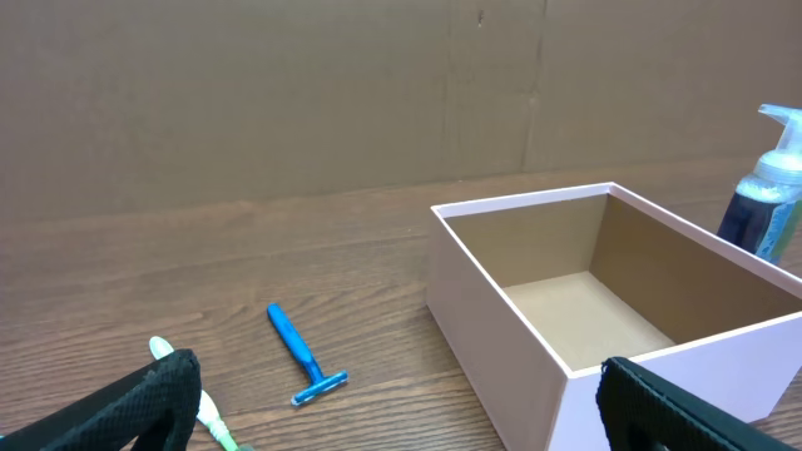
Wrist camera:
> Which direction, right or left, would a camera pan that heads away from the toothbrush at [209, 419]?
right
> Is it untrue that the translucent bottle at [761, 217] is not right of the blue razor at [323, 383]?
yes
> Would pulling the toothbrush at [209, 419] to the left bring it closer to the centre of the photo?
no
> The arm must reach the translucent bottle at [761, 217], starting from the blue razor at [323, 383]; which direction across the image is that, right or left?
right
